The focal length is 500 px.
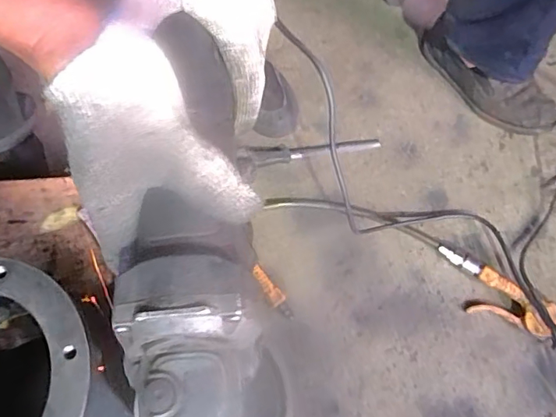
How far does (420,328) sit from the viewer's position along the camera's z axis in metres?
0.708

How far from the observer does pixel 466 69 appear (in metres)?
0.831

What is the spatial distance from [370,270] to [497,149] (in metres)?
0.302

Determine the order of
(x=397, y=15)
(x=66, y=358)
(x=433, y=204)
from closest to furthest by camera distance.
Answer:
(x=66, y=358), (x=433, y=204), (x=397, y=15)

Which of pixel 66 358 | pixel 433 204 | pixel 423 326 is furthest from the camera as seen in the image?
pixel 433 204

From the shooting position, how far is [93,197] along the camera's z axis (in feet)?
0.819

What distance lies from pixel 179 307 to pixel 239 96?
145mm

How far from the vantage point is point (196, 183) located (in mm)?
241

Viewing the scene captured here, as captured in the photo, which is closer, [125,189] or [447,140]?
[125,189]

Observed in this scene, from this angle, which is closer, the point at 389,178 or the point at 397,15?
the point at 389,178

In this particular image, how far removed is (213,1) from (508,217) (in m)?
0.630

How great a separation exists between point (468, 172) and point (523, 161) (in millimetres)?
97

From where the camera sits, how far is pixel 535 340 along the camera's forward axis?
2.247 feet

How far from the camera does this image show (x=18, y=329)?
1.448ft

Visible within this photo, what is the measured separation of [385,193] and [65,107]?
613 millimetres

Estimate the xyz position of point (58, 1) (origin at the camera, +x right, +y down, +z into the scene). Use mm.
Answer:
(-111, -105, 251)

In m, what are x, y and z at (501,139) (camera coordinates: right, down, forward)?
(0.370, -0.113, 0.827)

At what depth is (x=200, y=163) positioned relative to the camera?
23.8cm

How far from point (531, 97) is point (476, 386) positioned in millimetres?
462

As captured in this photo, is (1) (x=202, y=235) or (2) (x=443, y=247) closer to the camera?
(1) (x=202, y=235)

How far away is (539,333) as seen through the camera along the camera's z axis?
0.678 meters

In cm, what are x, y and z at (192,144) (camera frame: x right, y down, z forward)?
(-4.1, -3.1, 24.0)

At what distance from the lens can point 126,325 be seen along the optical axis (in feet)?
0.748
